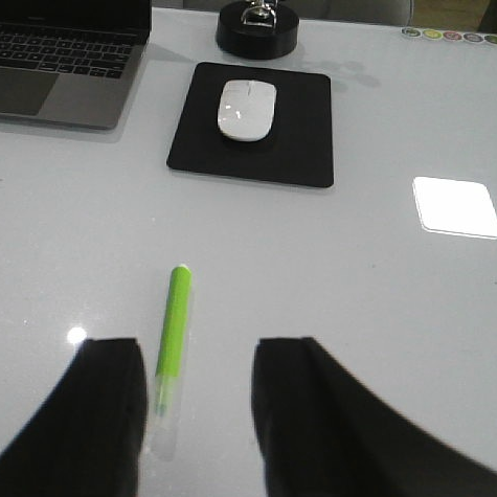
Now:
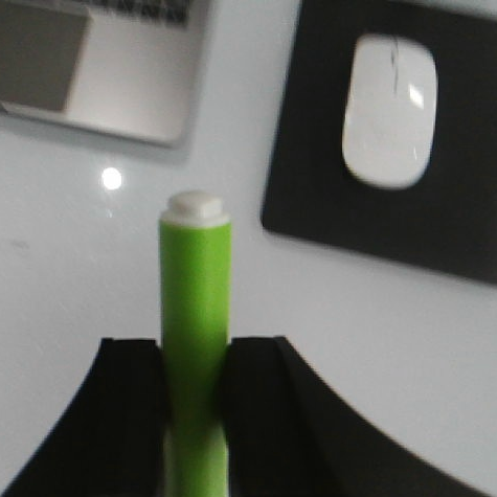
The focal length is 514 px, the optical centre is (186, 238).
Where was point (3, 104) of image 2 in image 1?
out of view
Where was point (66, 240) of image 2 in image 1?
[31, 178]
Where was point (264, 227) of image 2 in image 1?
[169, 167]
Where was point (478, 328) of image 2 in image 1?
[315, 212]
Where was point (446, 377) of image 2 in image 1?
[294, 236]
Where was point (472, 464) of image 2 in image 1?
[315, 279]
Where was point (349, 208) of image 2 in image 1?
[226, 158]
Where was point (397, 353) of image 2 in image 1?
[260, 226]
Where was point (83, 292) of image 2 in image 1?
[41, 203]
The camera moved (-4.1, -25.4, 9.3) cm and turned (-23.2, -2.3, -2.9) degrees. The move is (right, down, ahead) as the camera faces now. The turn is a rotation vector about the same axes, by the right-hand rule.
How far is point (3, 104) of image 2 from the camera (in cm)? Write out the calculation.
In image 1: out of view, so can't triangulate
Estimated depth ≈ 36.4 cm
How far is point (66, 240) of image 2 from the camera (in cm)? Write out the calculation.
In image 1: (31, 178)
Lens distortion: small
With the camera's turn undone = (31, 178) rotated by (23.2, 2.3, 2.9) degrees = (42, -64)
Shift in y = -64 - 240 = -304 px
Pixels from centre = -64 - 238 = -302 px
Depth = (focal length · move down - pixels from centre · move ahead) / shift = (514 · (-25.4) - (-302) · 9.3) / (-304) = (-13055.6 - (-2808.6)) / (-304) = -10247 / (-304) = 33.7 cm
